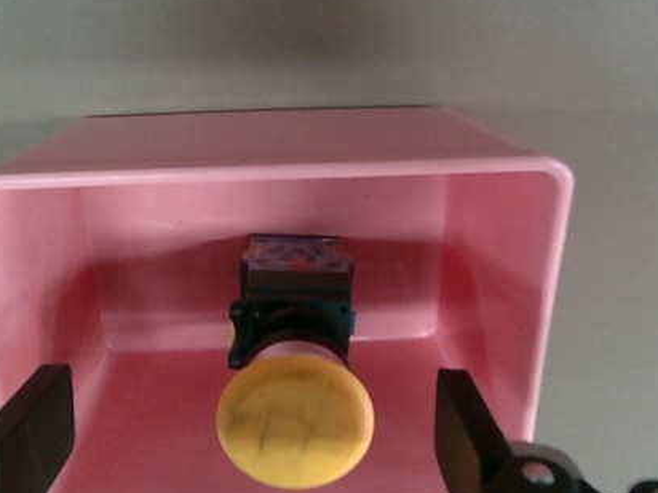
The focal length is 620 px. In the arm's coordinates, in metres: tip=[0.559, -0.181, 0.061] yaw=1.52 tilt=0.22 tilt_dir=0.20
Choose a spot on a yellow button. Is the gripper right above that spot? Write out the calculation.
Yellow button: at (294, 420)
Where the gripper would land: (260, 383)
Offset right in the picture ≈ 0.009 m
Offset up in the picture ≈ 0.002 m
Picture right, in the arm's axes = (cos(yaw), sin(yaw)) = (cos(1.52), sin(1.52)) = (0.051, 0.999)
Picture up, in the arm's axes = (-sin(yaw), cos(yaw)) = (-0.999, 0.051)
Move = offset right × picture right + offset up × picture up = 0.009 × (0.051, 0.999) + 0.002 × (-0.999, 0.051) = (-0.002, 0.009) m
New position = tip + move = (0.559, -0.181) + (-0.002, 0.009) = (0.557, -0.172) m
Distance to move = √((-0.002)² + 0.009²) = 0.009 m
Lined up (within 0.02 m)? 0.009 < 0.02, so yes
